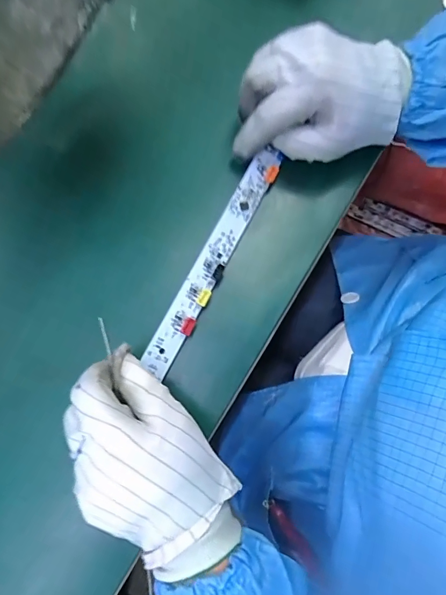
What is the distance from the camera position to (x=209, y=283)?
11.94 inches

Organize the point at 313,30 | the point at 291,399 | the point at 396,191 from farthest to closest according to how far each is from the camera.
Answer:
1. the point at 396,191
2. the point at 291,399
3. the point at 313,30

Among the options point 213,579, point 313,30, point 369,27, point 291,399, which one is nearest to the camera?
point 213,579

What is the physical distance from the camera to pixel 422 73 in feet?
0.943

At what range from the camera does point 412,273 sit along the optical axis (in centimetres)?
41.0

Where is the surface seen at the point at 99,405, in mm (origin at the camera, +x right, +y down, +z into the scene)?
(-73, 64, 232)

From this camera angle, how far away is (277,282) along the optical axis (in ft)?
1.124

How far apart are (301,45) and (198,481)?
0.299 meters

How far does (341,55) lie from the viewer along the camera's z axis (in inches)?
10.68

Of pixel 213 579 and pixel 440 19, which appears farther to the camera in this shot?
pixel 440 19

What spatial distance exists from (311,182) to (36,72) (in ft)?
0.738

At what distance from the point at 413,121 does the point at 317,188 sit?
85mm

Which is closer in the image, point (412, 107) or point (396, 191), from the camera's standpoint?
point (412, 107)

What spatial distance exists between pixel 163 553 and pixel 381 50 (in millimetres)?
368

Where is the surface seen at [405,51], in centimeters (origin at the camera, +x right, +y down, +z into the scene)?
(13.8, -18.5, 29.5)

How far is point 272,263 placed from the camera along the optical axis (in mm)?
338

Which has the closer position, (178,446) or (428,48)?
(178,446)

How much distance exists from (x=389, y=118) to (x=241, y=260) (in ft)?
0.514

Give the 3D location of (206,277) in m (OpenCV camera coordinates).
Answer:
(-0.013, -0.015, 0.303)

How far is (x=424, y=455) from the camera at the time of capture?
18.7 cm

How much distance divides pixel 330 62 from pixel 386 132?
6.9 cm

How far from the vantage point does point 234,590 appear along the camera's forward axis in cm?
22.2

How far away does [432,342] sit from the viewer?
0.213 m
